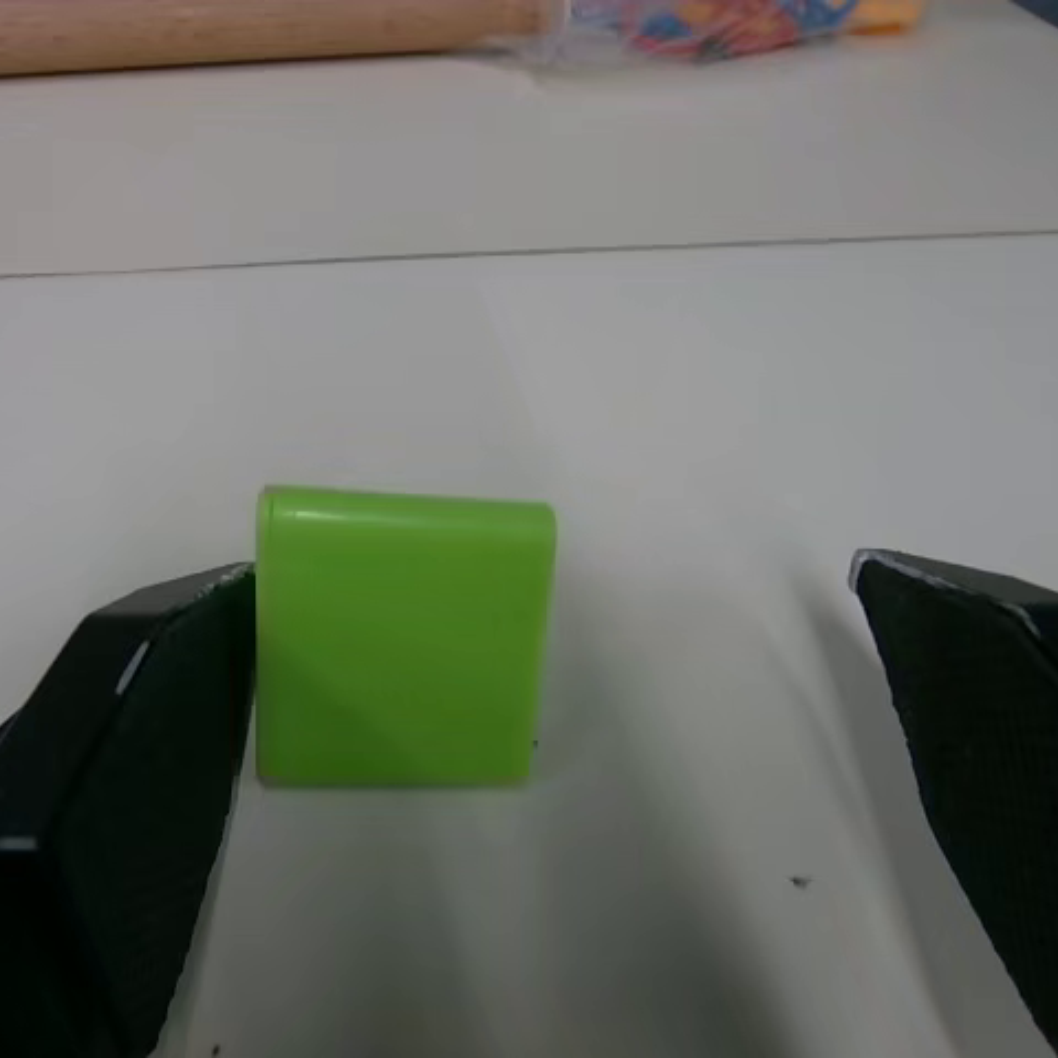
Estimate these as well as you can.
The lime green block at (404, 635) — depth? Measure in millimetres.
90 millimetres.
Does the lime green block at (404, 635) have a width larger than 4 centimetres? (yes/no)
No.
